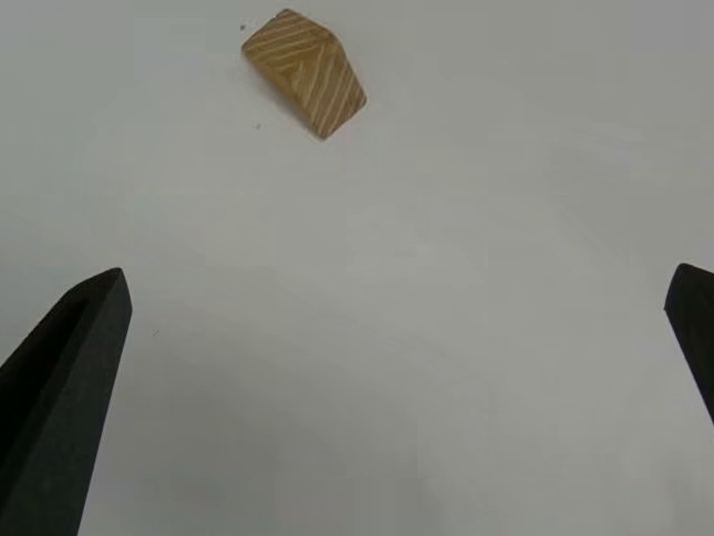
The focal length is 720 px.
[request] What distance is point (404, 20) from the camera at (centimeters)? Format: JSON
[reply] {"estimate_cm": 29.4}
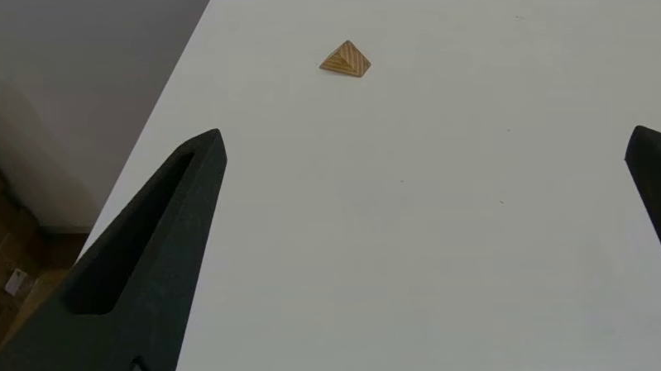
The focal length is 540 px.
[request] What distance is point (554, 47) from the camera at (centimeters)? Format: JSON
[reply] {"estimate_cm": 52.9}
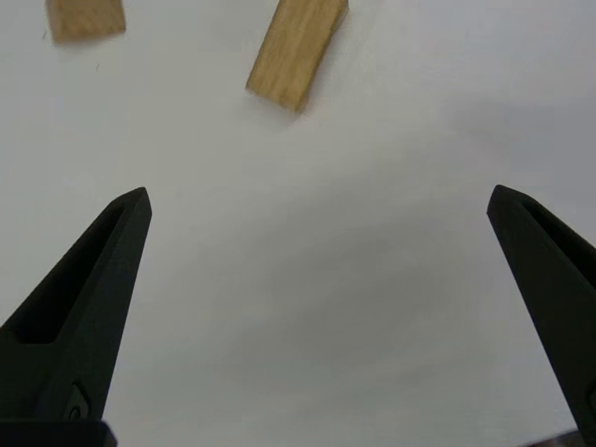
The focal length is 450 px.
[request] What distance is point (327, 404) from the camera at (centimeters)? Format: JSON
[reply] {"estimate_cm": 29.2}
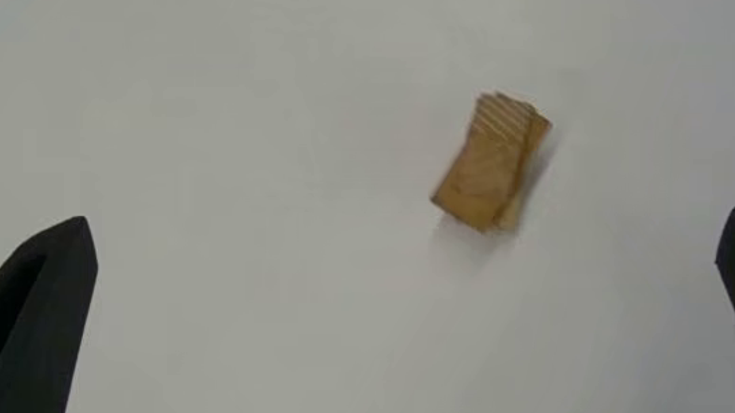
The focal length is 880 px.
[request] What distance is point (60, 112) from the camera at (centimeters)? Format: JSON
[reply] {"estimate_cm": 48.8}
